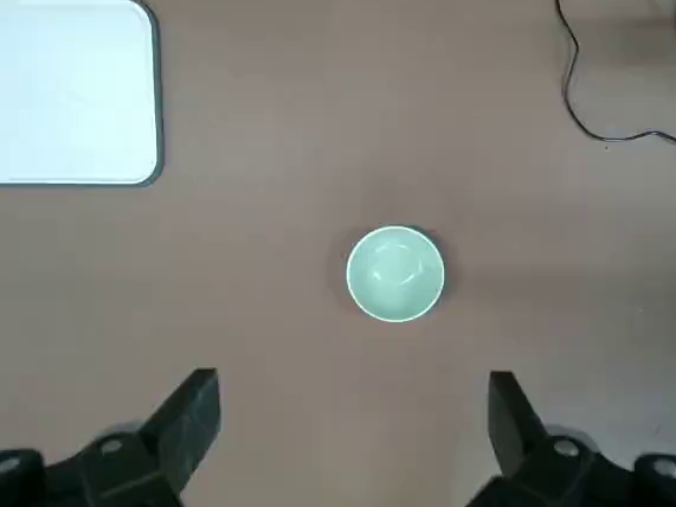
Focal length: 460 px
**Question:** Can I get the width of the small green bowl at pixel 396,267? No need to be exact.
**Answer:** I'd estimate 5 inches.

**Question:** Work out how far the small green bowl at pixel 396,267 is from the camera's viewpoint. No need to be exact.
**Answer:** Roughly 24 inches from the viewpoint.

